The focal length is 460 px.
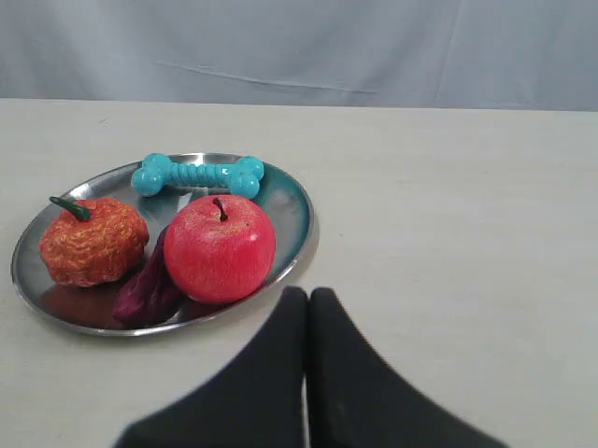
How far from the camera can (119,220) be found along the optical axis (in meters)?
0.381

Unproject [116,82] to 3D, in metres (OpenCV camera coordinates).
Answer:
(-0.430, -0.291, 1.099)

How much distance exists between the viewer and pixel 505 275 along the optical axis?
14.80 inches

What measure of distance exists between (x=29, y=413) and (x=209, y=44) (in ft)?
2.971

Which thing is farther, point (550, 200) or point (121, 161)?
point (121, 161)

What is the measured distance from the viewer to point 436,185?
49.1 cm

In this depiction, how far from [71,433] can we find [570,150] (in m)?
0.564

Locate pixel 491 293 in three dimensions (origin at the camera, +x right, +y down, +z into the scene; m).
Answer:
(0.150, 0.069, 0.361)

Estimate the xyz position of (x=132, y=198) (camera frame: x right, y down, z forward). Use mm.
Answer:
(-172, -7, 480)

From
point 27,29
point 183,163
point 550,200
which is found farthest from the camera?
point 27,29

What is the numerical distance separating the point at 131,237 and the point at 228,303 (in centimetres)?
10.3

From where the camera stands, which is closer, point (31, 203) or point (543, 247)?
point (543, 247)

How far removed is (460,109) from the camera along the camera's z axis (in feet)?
2.137

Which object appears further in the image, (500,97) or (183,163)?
(500,97)

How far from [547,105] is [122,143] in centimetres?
92.3

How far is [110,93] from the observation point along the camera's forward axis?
3.656 feet

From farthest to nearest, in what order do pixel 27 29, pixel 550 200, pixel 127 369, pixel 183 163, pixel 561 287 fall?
pixel 27 29 → pixel 183 163 → pixel 550 200 → pixel 561 287 → pixel 127 369

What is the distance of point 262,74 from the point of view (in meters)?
1.076

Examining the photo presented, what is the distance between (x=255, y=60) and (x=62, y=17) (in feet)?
1.396

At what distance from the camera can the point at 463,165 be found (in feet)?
1.720

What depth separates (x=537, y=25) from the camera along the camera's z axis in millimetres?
967

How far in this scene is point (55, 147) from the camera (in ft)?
1.958

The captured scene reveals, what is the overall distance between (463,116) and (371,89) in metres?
0.466
